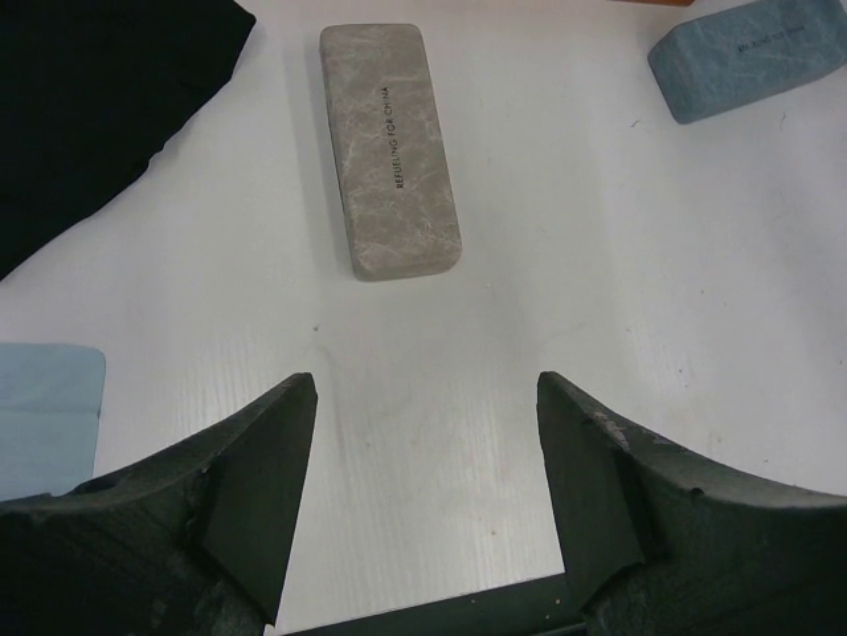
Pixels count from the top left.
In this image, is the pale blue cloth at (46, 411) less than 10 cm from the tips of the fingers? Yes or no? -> No
